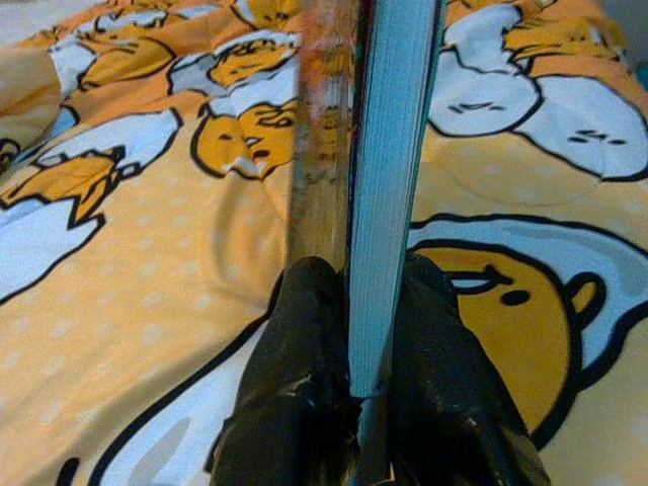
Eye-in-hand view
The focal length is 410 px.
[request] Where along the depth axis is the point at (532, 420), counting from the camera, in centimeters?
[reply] 15.0 centimeters
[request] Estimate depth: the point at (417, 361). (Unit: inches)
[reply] 2.4 inches
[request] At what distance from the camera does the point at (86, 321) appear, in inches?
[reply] 8.7 inches
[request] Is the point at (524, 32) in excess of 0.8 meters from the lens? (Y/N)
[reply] N
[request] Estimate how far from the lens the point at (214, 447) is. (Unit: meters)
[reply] 0.163 meters
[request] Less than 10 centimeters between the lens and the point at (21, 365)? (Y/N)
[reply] N
